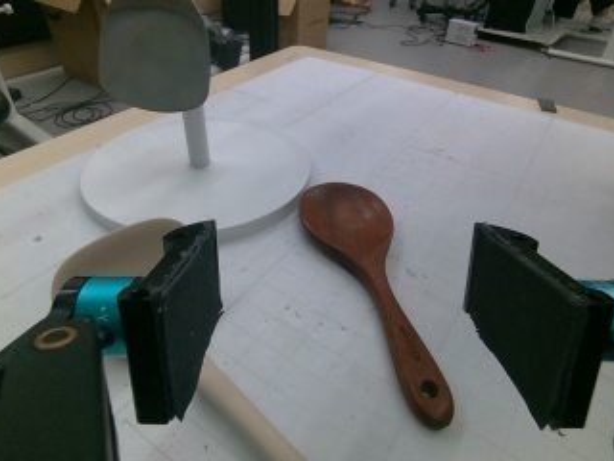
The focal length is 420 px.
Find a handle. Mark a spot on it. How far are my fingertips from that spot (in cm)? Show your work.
Where the fingertips would meet: pixel (338, 257), depth ≈ 11.4 cm
Handle: pixel (426, 388), depth ≈ 22.5 cm
Ahead = object depth - fingertip depth = 22.5 - 11.4 = 11.1 cm
Right of the fingertips ≈ 5.7 cm
Down from the fingertips ≈ 7.9 cm
Straight-line distance = √(ahead² + right² + down²) = √(11.1² + 5.7² + 7.9²) = 14.8 cm
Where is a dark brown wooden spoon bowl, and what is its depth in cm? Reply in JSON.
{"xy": [346, 218], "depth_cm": 33.7}
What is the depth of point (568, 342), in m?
0.066
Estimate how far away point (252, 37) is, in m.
1.479
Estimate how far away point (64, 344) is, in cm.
6.3
